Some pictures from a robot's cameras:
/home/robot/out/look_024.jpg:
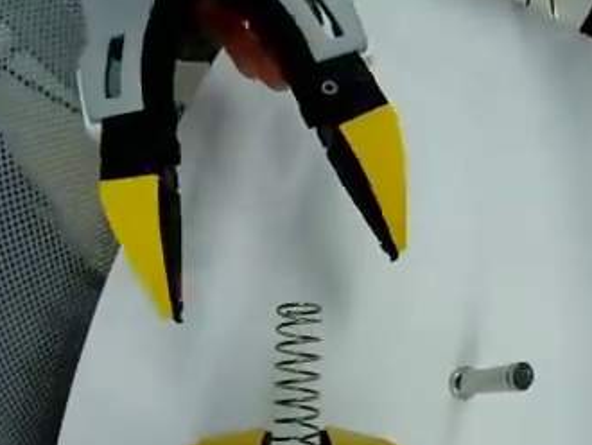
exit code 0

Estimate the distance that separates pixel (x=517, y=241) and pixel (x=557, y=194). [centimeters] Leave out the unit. 5.8
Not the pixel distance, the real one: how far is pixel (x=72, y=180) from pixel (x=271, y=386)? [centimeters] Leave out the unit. 17.0
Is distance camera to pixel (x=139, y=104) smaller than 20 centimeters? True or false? True
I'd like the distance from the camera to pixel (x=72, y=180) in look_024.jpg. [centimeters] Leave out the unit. 20.7
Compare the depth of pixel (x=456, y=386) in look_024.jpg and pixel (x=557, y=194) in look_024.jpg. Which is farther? pixel (x=557, y=194) in look_024.jpg
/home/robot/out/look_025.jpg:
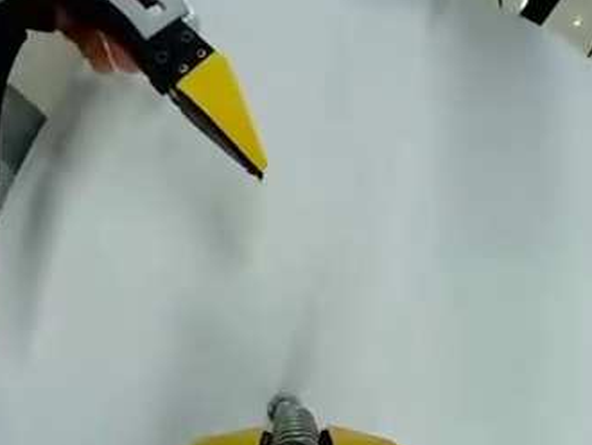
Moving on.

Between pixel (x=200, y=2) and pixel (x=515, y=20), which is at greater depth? pixel (x=515, y=20)
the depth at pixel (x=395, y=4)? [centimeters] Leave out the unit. 28.5
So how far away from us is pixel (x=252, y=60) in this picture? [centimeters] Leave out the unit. 24.1
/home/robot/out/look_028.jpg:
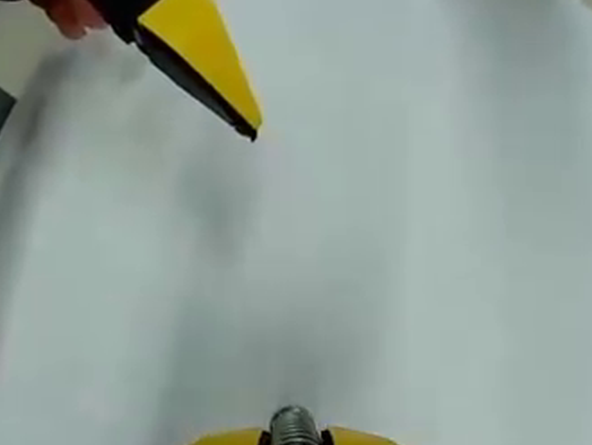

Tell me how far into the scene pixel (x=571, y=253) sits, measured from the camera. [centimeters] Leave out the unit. 16.1
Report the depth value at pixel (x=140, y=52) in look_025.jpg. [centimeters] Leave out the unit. 12.4
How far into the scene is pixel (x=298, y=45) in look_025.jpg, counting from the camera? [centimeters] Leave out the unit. 25.0
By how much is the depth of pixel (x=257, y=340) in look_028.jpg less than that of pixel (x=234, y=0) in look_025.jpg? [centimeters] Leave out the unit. 13.0
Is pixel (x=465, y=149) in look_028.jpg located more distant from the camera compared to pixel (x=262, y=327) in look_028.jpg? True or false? True
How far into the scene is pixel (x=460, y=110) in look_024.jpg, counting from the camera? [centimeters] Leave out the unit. 24.6
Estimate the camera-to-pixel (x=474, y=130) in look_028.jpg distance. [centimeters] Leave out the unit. 18.1
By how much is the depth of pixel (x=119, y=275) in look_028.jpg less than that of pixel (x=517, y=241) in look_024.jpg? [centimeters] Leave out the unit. 5.8
